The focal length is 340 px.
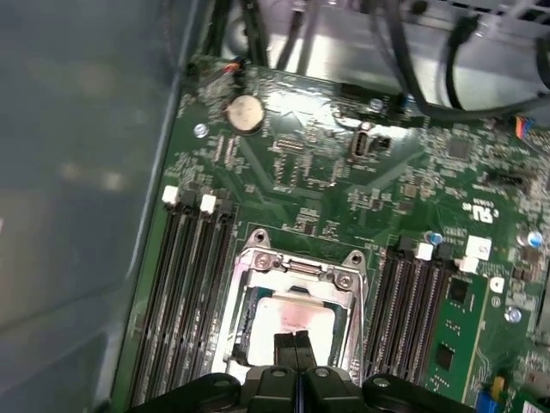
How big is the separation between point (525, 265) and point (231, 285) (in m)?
0.166

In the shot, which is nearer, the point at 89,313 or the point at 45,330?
the point at 45,330

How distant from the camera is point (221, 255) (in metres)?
0.192

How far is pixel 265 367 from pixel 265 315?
7.1 cm

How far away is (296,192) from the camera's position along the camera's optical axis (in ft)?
0.637

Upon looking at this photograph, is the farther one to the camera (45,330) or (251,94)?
(251,94)

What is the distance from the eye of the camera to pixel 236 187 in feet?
0.639

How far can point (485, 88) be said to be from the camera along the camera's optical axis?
207 mm

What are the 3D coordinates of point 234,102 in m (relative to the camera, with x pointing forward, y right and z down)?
(0.190, -0.022, -0.060)

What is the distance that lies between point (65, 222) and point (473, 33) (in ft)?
0.778

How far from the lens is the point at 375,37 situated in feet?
0.688

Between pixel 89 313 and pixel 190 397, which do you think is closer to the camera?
pixel 190 397

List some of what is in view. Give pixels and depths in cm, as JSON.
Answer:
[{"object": "cpu cover", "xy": [297, 268], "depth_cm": 18.8}]

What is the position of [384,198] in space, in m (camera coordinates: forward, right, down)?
(0.193, 0.063, -0.007)

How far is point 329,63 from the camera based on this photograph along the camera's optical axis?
0.690 ft

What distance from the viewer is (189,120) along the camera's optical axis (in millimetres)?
196

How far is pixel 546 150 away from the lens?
0.631ft

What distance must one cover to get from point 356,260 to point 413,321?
45mm
